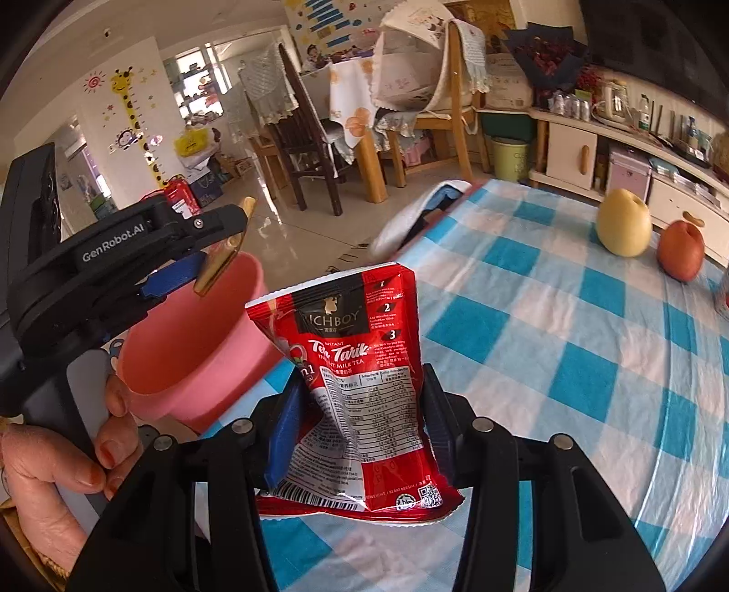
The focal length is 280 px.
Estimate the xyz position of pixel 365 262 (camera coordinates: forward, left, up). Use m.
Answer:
(0.350, 0.001, 0.049)

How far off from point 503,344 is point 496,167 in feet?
4.95

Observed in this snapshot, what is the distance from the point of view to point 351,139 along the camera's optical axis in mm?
1171

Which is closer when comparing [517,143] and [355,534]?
[355,534]

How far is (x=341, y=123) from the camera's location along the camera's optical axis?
1055 mm

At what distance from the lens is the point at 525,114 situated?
0.98 metres

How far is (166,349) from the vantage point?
30.5 centimetres

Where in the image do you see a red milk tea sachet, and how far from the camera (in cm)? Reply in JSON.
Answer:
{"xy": [351, 387], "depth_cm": 10.4}

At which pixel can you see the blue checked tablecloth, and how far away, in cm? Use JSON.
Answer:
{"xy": [570, 364], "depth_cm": 17.3}

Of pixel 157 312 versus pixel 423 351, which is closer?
pixel 423 351

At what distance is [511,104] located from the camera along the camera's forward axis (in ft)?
3.35

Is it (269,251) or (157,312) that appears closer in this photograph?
(157,312)

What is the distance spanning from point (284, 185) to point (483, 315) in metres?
2.18

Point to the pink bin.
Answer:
(201, 364)

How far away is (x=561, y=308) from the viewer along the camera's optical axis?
211 mm

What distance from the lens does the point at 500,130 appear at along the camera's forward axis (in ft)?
3.77

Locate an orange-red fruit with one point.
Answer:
[681, 251]

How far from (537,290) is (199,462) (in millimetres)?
278

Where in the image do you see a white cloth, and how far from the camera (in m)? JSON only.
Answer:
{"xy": [410, 219], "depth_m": 0.347}

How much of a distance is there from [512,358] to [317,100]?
1394mm

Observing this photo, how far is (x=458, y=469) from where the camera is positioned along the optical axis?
62mm

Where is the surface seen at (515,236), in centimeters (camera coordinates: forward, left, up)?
(29.7, -17.9, 7.8)

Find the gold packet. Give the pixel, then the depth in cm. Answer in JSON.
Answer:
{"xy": [223, 260], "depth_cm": 15.8}
